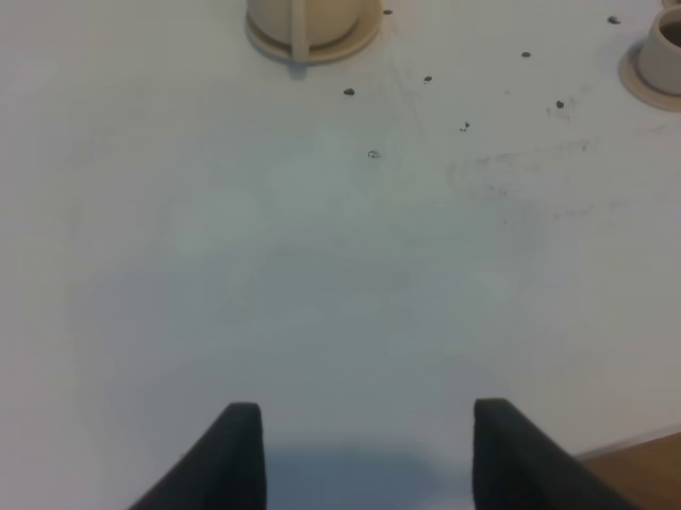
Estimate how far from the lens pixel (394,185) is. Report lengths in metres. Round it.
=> Estimated at 0.37 m.
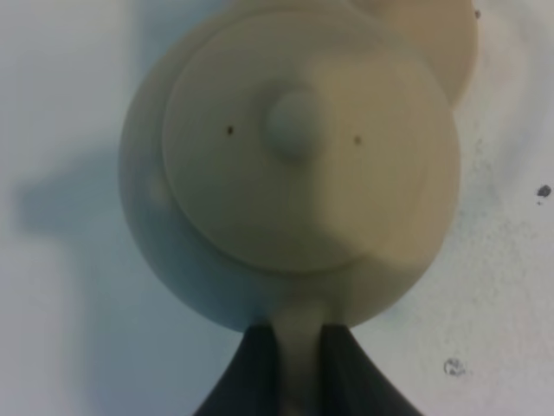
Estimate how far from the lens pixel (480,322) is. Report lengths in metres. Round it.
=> Estimated at 0.19 m.
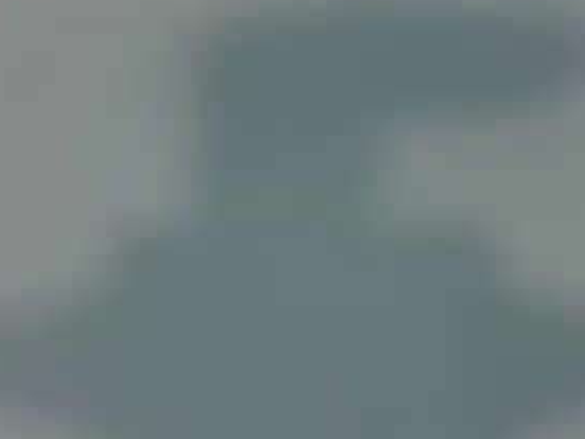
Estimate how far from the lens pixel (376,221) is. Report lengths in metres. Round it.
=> Estimated at 0.34 m.
